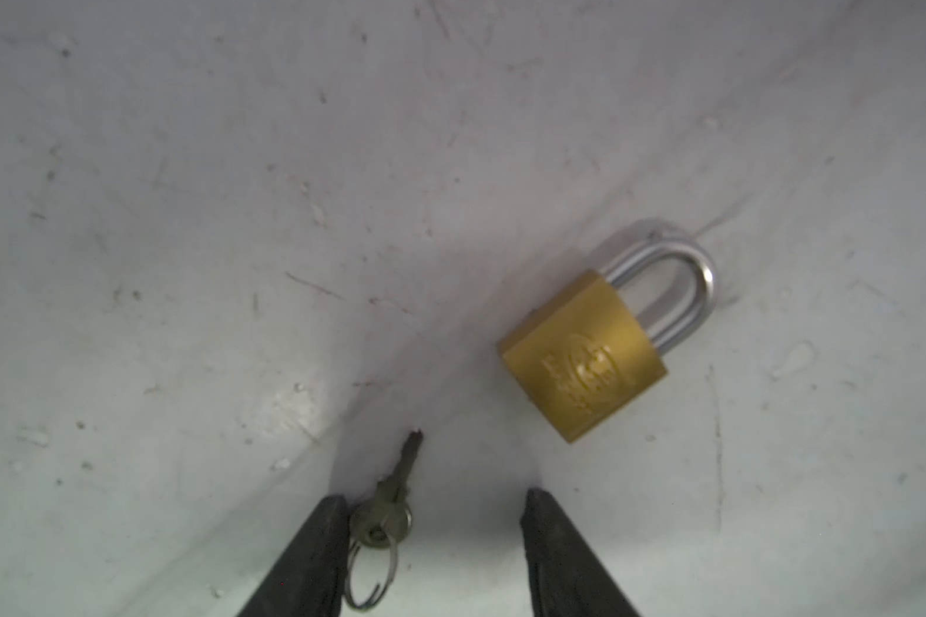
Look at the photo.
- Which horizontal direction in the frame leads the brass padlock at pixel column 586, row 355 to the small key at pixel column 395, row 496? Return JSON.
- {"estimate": "left"}
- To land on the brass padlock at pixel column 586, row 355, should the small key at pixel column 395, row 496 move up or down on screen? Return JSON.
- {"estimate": "up"}
